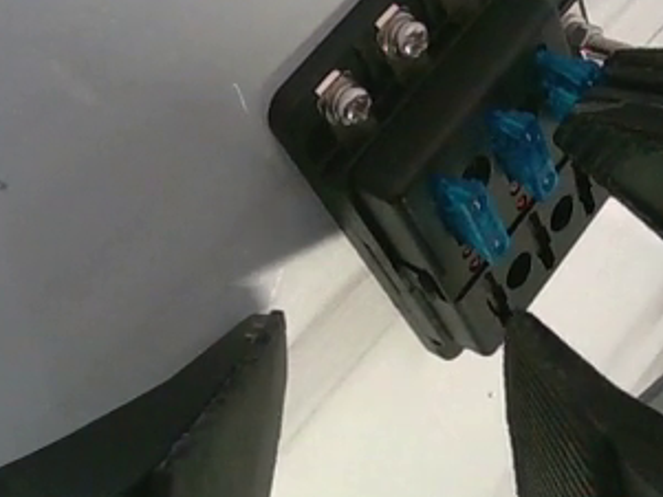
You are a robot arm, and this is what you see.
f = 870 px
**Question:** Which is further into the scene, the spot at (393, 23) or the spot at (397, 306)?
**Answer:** spot at (397, 306)

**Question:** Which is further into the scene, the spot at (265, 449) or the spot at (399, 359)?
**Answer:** spot at (399, 359)

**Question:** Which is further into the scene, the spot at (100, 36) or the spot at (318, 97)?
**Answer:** spot at (318, 97)

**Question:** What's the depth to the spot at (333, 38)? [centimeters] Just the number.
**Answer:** 13.5

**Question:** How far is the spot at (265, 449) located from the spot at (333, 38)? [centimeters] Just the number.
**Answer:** 6.6

